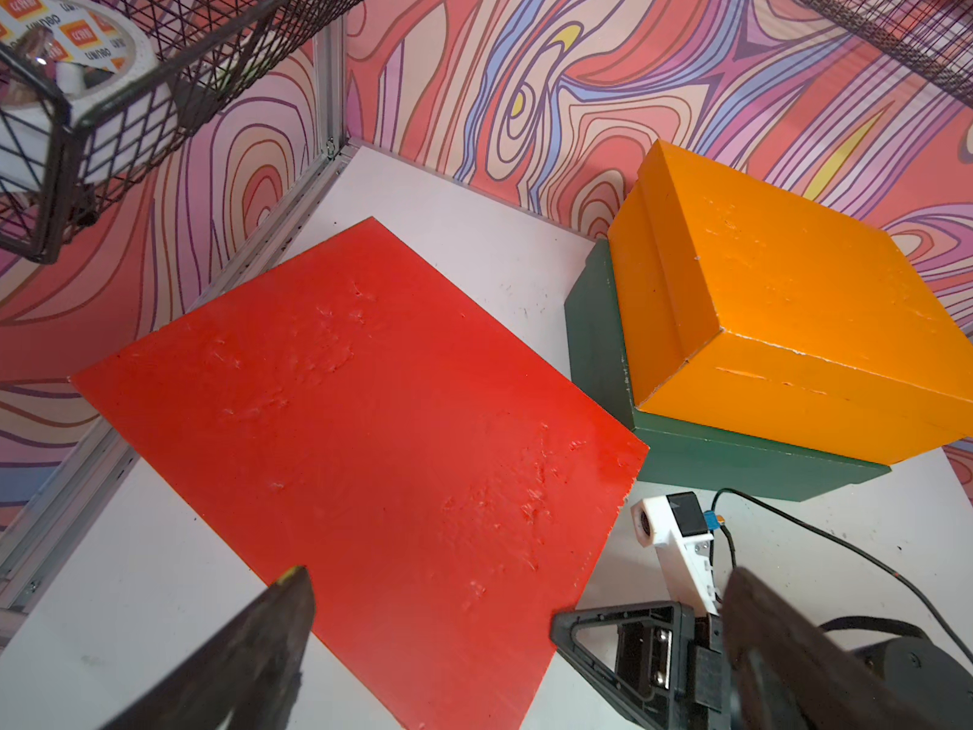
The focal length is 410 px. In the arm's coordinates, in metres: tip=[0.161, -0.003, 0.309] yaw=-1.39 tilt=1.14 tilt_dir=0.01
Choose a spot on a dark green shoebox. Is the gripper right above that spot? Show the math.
Dark green shoebox: at (700, 457)
Going straight down, the gripper lands at: (403, 646)
Gap right in the picture ≈ 0.291 m
Gap up in the picture ≈ 0.163 m
Picture right, in the arm's axes = (cos(yaw), sin(yaw)) = (cos(-1.39), sin(-1.39)) = (0.180, -0.984)
Picture up, in the arm's axes = (-sin(yaw), cos(yaw)) = (0.984, 0.180)
Move = gap right × picture right + gap up × picture up = 0.291 × (0.180, -0.984) + 0.163 × (0.984, 0.180) = (0.213, -0.257) m
Target = tip + move = (0.161, -0.003) + (0.213, -0.257) = (0.374, -0.260) m
Length of the move = √(0.213² + (-0.257)²) = 0.334 m
Lined up (within 0.02 m)? 0.334 ≥ 0.02, so no
